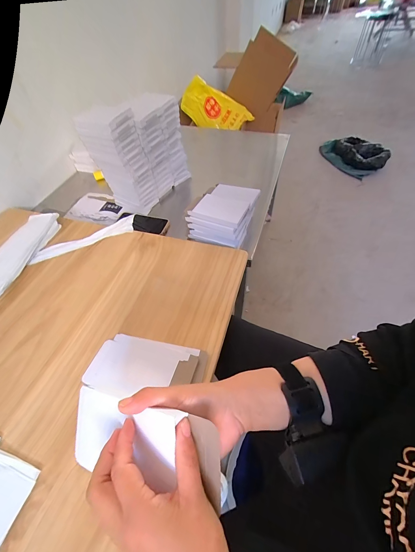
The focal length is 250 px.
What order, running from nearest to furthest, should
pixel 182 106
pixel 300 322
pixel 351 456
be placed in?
pixel 351 456
pixel 300 322
pixel 182 106

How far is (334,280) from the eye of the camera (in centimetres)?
124.6

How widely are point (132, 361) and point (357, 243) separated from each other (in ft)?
4.641

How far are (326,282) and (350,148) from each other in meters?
1.143

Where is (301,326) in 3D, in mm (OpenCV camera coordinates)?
(398, 214, 1053)

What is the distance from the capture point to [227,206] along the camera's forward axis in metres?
0.629

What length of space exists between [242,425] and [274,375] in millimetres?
61

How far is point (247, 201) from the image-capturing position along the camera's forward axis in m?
0.652

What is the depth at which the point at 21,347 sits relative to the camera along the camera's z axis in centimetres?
49.9

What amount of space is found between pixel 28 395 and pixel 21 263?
1.118ft

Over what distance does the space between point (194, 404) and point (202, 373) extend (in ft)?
0.649

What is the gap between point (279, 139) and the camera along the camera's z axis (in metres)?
1.164

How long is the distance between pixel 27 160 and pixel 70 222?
0.313 meters

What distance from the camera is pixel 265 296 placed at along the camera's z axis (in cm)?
116.2

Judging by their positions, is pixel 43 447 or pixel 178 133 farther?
pixel 178 133

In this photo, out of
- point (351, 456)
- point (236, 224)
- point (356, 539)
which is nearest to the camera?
point (356, 539)

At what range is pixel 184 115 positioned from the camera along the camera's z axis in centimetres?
148.2

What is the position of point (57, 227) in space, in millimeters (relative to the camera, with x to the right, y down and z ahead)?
(-433, -141, 720)

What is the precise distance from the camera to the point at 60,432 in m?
0.393

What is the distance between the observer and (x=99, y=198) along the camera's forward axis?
92.5cm

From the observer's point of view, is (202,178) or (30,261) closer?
(30,261)

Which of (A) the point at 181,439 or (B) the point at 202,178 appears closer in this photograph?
(A) the point at 181,439

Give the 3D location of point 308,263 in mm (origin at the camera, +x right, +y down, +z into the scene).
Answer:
(524, -67, 1295)
